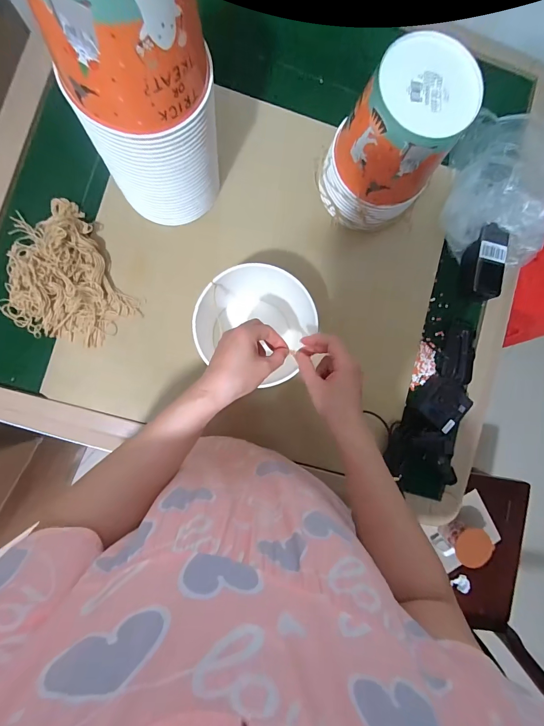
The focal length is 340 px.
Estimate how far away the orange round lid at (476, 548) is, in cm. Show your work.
Endpoints: (473, 527), (473, 569)
True size ≈ 10.5 cm
Size in pixels = 569 - 527 = 42 px
Depth = focal length * true size / size in pixels = 340 * 10.5 / 42 = 85.0 cm
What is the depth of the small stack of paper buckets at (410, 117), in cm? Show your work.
Endpoints: (458, 40), (344, 224)
True size ≈ 31.8 cm
Size in pixels = sqrt((458 - 344)^2 + (224 - 40)^2) = 216 px
Depth = focal length * true size / size in pixels = 340 * 31.8 / 216 = 50.1 cm
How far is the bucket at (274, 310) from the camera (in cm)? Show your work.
Endpoints: (191, 325), (318, 325)
True size ≈ 19.1 cm
Size in pixels = 318 - 191 = 127 px
Depth = focal length * true size / size in pixels = 340 * 19.1 / 127 = 51.1 cm
